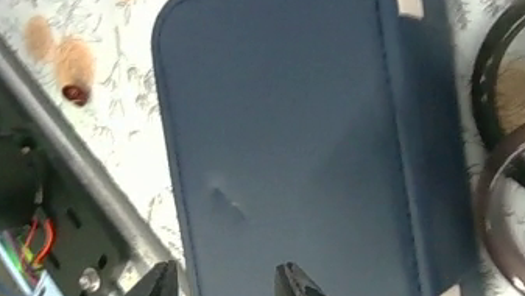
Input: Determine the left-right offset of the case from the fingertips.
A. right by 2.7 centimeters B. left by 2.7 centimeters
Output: A
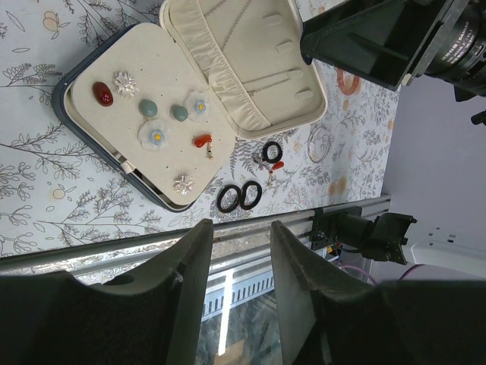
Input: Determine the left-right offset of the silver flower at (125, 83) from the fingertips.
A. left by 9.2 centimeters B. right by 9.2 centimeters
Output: A
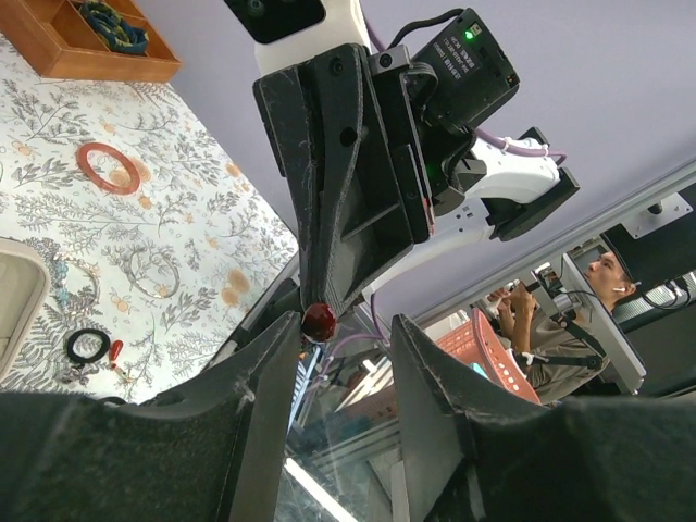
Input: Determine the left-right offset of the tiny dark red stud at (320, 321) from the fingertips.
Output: left by 0.7 centimeters
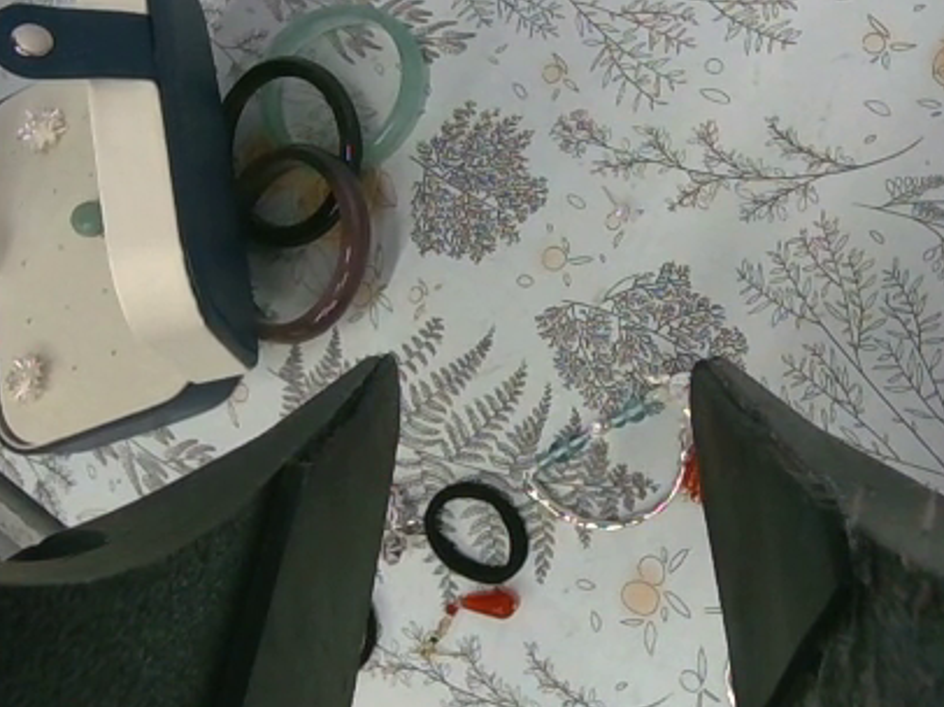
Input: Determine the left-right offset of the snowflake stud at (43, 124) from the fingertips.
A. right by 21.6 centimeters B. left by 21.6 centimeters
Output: B
